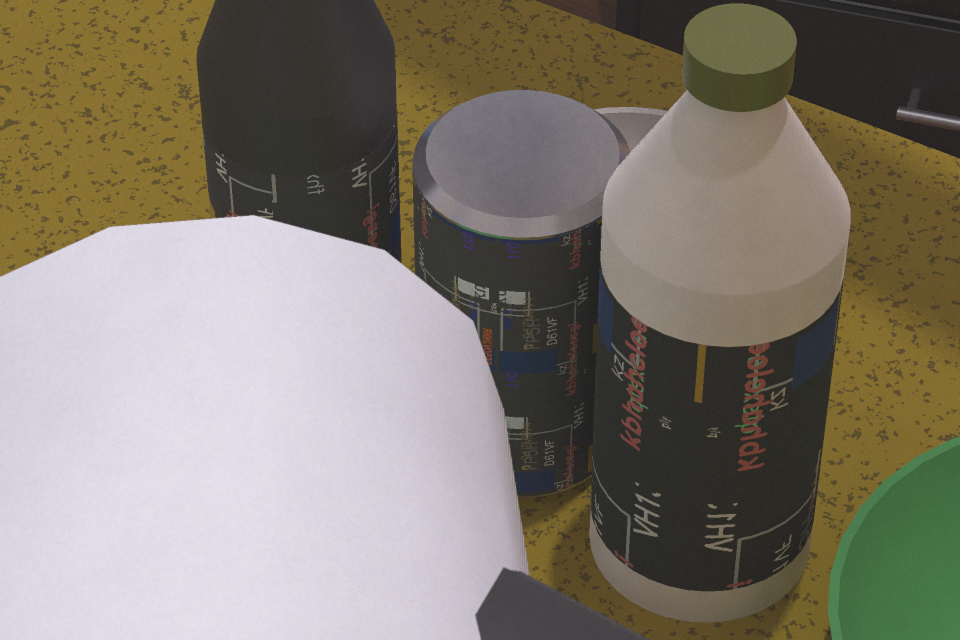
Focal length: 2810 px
**Would you say the bottle near (716, 334) or the point at (227, 394) is farther from the camera?**
the bottle near (716, 334)

**Camera-to-can near (523, 260) range in cm? No need to be exact.**
about 82 centimetres

**What depth does the camera see the point at (791, 380) at in cm? No need to be exact.**
about 80 centimetres

**Could you figure out which of the point at (854, 210) and the point at (396, 141) is farther away?**
the point at (854, 210)

**Measure how far the can near (523, 260) and the bottle near (716, 334) are from each other. Report lengths in cm. No need to be exact.**
about 7 centimetres

**At what distance from the camera does the point at (302, 134) appear in cm? No need to be exact.**
about 83 centimetres

